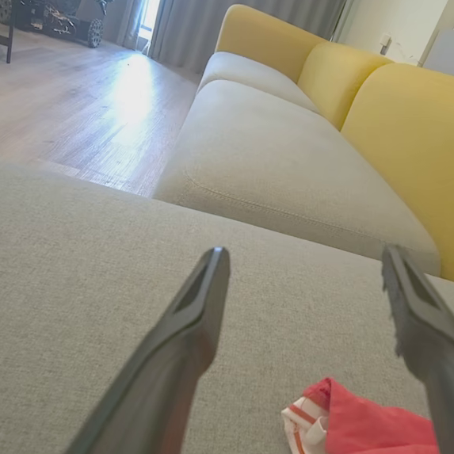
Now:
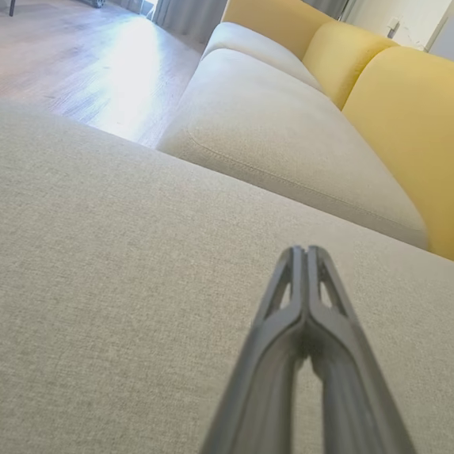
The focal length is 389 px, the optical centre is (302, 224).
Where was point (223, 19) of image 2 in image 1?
[217, 49]
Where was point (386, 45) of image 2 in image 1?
[380, 63]
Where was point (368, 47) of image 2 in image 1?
[362, 66]
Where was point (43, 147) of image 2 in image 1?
[32, 213]
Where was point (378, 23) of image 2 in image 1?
[370, 40]
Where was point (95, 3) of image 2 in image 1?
[91, 43]
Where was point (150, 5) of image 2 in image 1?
[145, 40]
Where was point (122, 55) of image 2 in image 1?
[119, 92]
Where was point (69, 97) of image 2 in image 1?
[68, 140]
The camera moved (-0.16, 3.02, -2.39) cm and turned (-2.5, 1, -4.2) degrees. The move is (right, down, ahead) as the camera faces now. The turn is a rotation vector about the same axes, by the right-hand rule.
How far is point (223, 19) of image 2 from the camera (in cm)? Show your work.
Same point in image 1: (217, 49)
Lens distortion: small
Without the rotation = (217, 49) rotated by (2.5, -1, 4.2) degrees = (222, 21)
Shift in y = 21 - 19 = 2 px, too small to triangulate
Estimated depth ≈ 271.7 cm
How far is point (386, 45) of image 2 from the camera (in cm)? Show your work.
Same point in image 1: (380, 63)
Lens distortion: small
Without the rotation = (380, 63) rotated by (2.5, -1, 4.2) degrees = (387, 49)
Shift in y = 49 - 45 = 4 px, too small to triangulate
Estimated depth ≈ 167.8 cm
